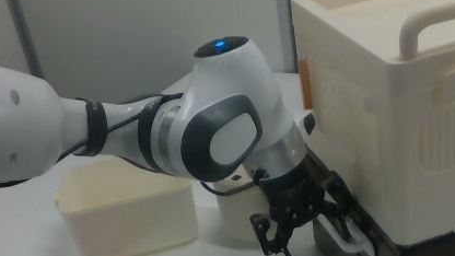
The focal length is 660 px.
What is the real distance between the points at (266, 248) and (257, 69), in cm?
26.8
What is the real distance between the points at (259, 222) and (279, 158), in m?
0.116
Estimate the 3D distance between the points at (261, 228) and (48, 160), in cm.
35.6
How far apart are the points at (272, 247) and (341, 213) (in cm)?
11.0
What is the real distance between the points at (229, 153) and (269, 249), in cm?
21.9
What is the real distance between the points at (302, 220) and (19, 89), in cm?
44.8
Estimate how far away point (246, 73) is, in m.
0.774
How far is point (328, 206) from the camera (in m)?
0.944
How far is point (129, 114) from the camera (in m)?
0.810
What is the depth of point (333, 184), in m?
0.930
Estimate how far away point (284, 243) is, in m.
0.944
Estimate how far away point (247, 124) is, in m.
0.771
